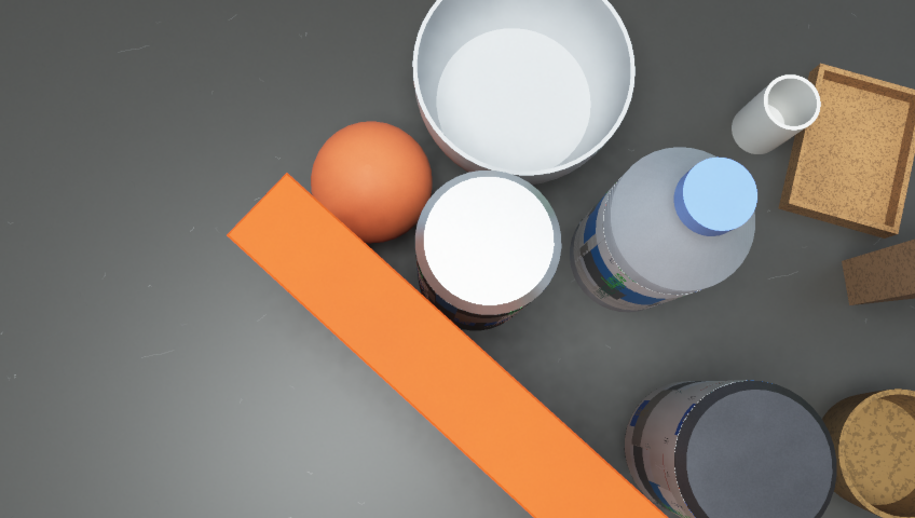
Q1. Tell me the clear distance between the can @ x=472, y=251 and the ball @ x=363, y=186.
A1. 8 mm

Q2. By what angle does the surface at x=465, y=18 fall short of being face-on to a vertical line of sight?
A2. 75°

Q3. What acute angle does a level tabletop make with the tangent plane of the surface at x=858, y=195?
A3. 0°

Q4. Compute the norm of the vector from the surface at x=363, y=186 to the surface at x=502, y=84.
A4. 123 mm

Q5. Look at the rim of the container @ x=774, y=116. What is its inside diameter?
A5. 27 mm

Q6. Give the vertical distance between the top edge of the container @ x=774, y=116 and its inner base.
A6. 43 mm

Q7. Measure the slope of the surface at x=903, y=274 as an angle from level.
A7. 90°

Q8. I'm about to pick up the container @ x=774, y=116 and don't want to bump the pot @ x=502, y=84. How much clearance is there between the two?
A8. 75 mm

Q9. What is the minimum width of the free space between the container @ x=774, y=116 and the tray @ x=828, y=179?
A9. 8 mm

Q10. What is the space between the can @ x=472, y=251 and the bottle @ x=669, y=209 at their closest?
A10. 23 mm

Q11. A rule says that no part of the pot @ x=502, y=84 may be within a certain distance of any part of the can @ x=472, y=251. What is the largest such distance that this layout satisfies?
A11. 13 mm

